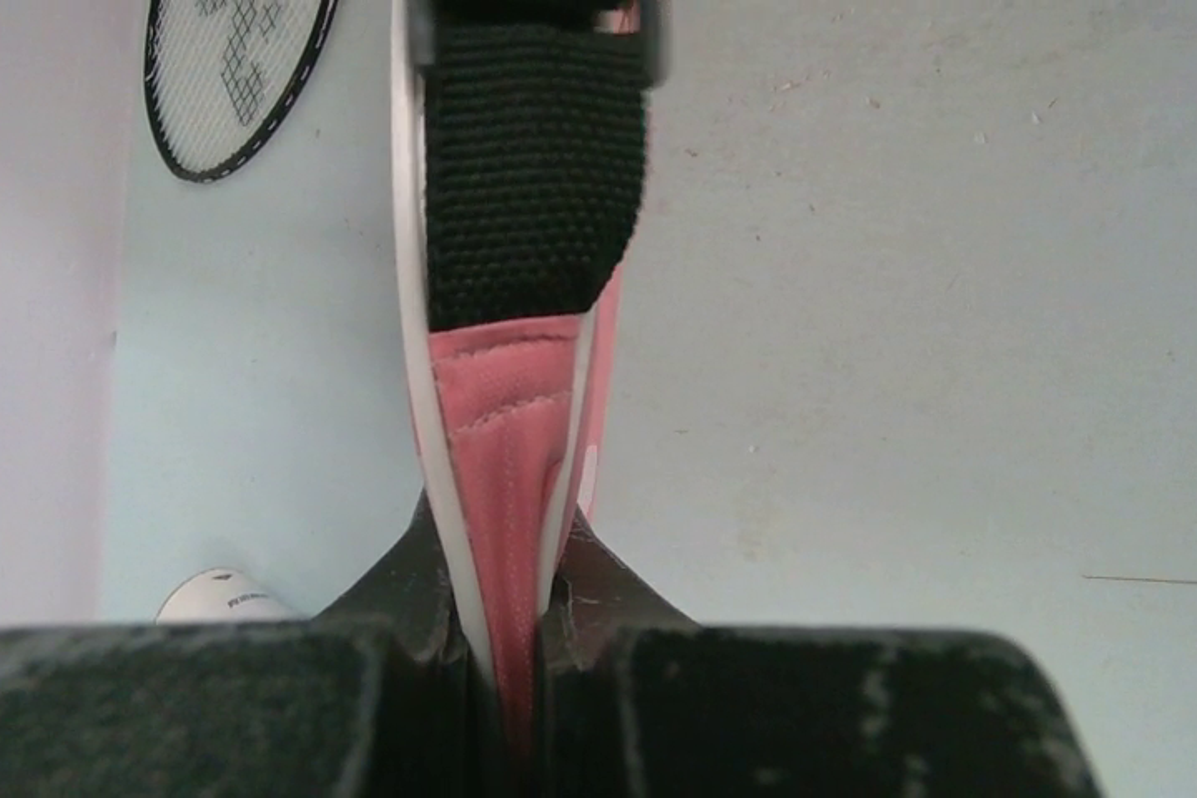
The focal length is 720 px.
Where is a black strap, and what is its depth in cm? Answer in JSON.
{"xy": [532, 103], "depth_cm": 6.4}
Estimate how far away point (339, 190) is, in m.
0.391
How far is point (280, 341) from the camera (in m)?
0.433
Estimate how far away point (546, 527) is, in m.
0.076
